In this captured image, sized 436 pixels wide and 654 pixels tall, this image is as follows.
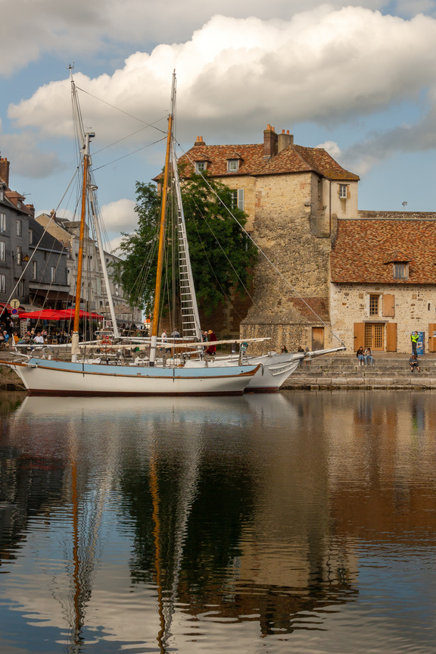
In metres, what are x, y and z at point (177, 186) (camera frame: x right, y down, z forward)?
(-2.07, -7.23, 38.48)

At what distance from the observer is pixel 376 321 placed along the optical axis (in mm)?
53271

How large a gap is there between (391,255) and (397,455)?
127ft

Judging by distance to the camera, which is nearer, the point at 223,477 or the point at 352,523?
the point at 352,523

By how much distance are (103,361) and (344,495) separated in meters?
27.2

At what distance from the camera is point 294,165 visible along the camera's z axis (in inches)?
2334

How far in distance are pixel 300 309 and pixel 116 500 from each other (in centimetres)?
4439

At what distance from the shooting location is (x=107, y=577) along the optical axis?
8.23 metres

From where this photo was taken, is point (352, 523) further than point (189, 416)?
No

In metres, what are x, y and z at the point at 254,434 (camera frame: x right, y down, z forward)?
(1.05, 3.07, 21.44)

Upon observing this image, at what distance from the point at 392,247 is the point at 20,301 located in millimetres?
32329

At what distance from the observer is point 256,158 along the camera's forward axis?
6241 cm

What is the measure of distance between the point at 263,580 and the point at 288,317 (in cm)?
4814

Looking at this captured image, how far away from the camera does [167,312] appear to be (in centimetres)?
5494

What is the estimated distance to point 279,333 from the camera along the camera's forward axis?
54697mm

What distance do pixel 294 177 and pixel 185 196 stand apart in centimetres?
1074

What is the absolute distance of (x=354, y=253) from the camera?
5555 centimetres

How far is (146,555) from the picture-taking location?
9.12 metres

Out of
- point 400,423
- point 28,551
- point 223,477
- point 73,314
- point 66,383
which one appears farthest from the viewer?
point 73,314

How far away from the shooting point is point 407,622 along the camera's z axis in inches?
268

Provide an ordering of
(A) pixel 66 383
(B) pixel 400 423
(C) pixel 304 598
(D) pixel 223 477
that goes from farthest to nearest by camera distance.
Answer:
(A) pixel 66 383 > (B) pixel 400 423 > (D) pixel 223 477 > (C) pixel 304 598

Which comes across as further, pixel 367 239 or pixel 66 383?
pixel 367 239

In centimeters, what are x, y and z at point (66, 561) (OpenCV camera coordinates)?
(-176, 273, 886)
